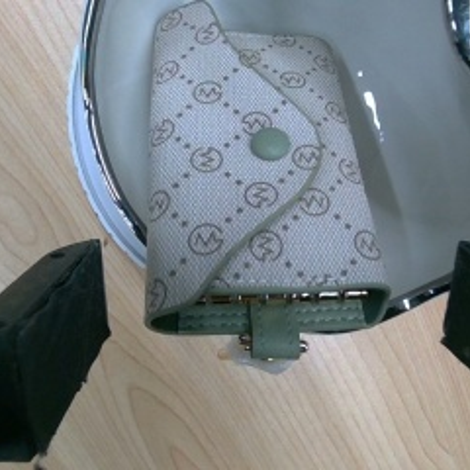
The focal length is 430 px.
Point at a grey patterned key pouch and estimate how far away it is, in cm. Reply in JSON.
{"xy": [265, 273], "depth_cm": 10.4}
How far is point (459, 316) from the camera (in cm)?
9.0
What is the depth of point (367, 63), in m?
0.15
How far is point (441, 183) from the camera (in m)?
0.13
